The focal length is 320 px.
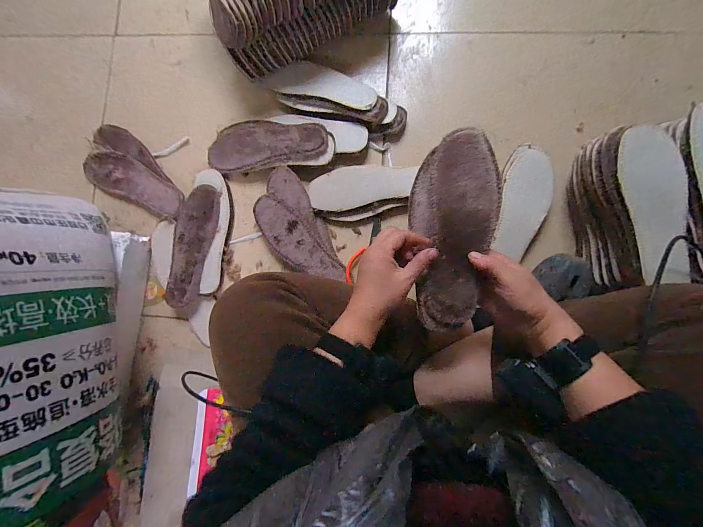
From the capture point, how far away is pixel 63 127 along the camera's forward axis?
2.504 ft

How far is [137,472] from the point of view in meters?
0.645

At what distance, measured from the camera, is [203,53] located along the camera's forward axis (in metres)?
0.686

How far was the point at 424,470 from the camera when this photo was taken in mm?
244

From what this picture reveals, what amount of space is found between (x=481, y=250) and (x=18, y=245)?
600 millimetres

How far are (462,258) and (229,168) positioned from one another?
49.0cm

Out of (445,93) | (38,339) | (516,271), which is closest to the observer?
(516,271)

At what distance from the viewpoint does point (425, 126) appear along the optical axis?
2.067 feet

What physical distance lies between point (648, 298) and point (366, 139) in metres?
0.491

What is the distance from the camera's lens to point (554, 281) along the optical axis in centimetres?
48.8

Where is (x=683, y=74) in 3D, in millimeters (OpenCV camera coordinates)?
(621, -354, 593)

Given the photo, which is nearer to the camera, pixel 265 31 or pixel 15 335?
pixel 15 335

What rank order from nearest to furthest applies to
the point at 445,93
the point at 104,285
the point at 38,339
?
the point at 38,339
the point at 104,285
the point at 445,93

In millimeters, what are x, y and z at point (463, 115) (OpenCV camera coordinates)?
(222, -295, 633)

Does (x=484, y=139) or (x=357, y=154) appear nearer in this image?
(x=484, y=139)

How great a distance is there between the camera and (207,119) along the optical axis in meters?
0.674

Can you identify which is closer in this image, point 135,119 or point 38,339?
point 38,339

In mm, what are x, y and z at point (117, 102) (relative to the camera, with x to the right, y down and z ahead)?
(-522, -361, 709)

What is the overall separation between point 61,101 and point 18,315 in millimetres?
710

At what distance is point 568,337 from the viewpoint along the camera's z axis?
1.098ft

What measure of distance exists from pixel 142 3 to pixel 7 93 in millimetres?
412

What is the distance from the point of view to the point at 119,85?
71.1 centimetres

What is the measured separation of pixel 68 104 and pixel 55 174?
20.7 cm
